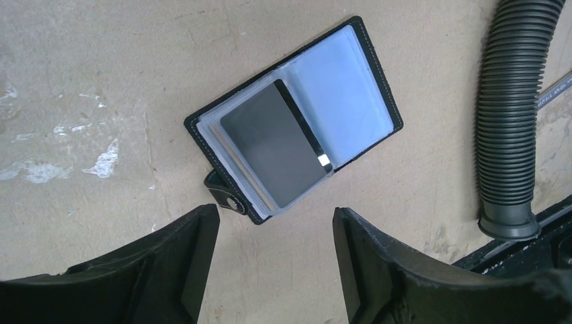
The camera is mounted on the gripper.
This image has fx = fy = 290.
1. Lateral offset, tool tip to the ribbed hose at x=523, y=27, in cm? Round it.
21 cm to the right
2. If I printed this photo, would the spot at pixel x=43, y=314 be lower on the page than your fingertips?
yes
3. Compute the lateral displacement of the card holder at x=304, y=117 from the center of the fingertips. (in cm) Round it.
2 cm to the right
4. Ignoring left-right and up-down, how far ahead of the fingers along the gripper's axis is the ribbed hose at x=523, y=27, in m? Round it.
0.17 m
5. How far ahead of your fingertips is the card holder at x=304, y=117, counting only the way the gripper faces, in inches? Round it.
4 in
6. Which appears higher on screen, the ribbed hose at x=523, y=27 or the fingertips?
the ribbed hose at x=523, y=27
